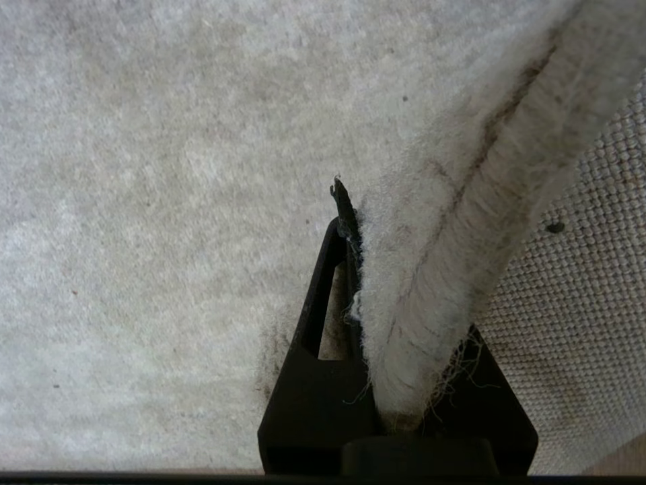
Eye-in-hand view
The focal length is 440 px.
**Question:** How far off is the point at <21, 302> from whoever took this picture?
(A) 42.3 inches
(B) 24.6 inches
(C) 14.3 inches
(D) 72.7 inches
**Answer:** C

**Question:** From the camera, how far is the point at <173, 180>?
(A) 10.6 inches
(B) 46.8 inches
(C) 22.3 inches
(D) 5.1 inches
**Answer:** A

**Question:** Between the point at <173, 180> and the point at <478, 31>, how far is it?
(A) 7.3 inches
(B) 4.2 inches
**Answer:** A

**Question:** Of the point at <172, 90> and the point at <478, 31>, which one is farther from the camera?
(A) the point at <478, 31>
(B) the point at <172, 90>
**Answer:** B

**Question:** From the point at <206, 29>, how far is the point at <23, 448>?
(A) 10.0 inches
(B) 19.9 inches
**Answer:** B

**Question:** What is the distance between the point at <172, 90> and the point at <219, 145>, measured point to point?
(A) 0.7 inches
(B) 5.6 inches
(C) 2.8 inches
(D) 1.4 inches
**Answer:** D

